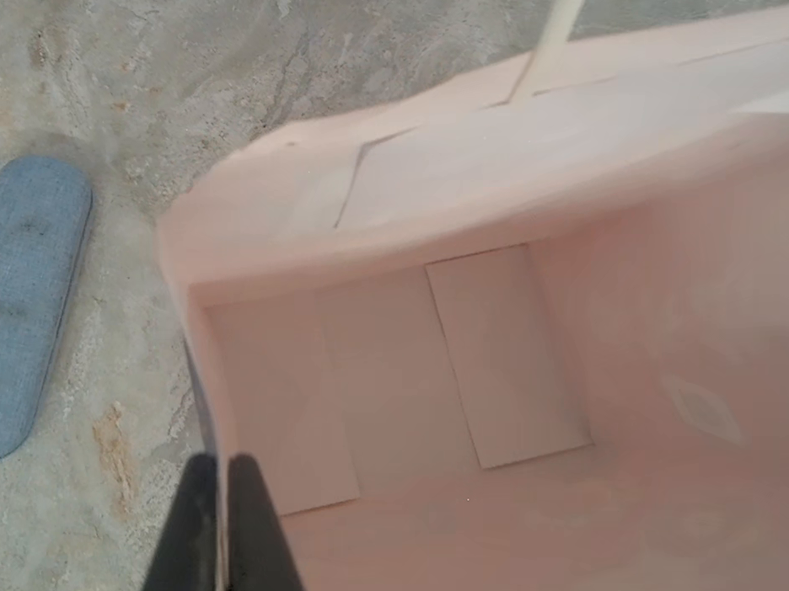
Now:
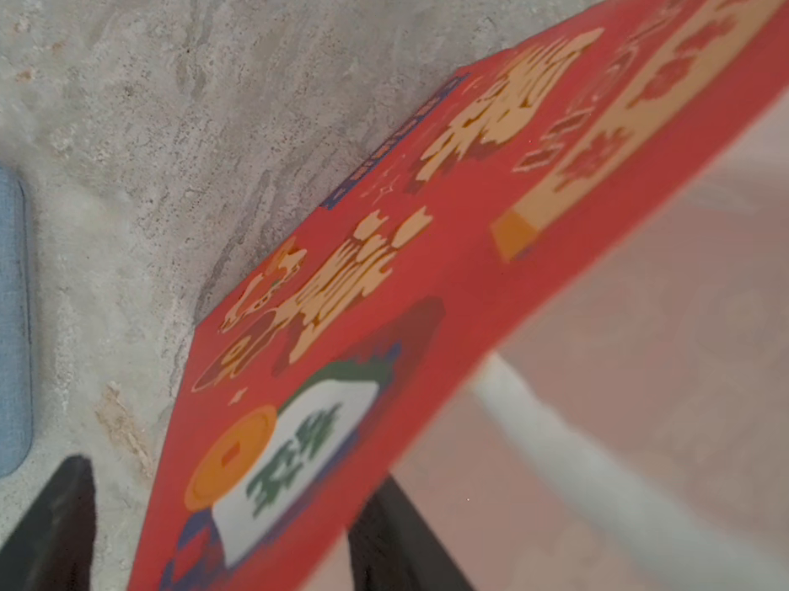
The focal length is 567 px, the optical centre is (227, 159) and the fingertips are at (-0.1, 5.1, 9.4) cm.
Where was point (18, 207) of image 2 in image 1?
[84, 209]
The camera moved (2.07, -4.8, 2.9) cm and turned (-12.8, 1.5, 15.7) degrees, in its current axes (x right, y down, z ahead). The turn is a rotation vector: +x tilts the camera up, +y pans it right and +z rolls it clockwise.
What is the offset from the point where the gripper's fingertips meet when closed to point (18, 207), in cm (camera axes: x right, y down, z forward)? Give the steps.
Same point in image 1: (84, 209)
Lens distortion: small
Without the rotation = (84, 209) rotated by (12.8, -1.5, -15.7) degrees = (70, 123)
Shift in y = 123 - 207 = -84 px
Pixels from centre = 123 - 159 = -36 px
Depth = (focal length * move down - pixels from centre * move ahead) / shift = (567 * (-4.8) - (-36) * 2.9) / (-84) = (-2721.6 - (-104.4)) / (-84) = -2617.2 / (-84) = 31.2 cm
Right of the camera = (x - centre x) * depth / focal length = (18 - 227) * 31.2 / 567 = -11.5 cm
Down from the camera = (y - centre y) * depth / focal length = (207 - 159) * 31.2 / 567 = 2.6 cm
Offset = (right, down, depth) - fingertips = (-11.5, 2.6, 31.2) - (-0.1, 5.1, 9.4) = (-11.4, -2.5, 21.8) cm
Between the fingers? no
